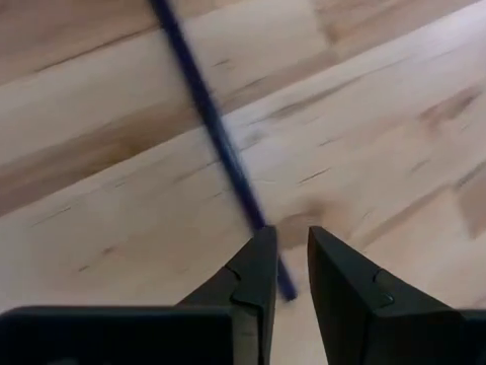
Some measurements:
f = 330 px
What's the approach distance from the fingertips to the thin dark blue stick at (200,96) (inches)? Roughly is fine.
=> 2 inches
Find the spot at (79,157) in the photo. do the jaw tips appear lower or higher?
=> Lower
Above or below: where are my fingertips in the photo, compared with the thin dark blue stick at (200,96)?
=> Below
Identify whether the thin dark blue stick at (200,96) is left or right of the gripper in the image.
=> Left
